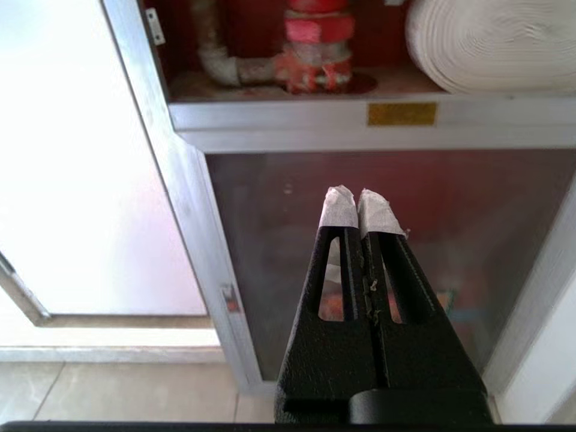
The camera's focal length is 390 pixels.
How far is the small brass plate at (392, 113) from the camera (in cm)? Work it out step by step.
Real size: about 9.2 cm
Endpoints: (366, 114), (436, 113)
Apparent size = sqrt((436 - 366)^2 + (114 - 113)^2) = 70 px
Distance = focal length * real size / apparent size = 390 * 9.2 / 70 = 51.3 cm
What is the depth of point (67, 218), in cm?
94.5
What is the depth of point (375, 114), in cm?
51.2
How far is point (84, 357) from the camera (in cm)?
128.5
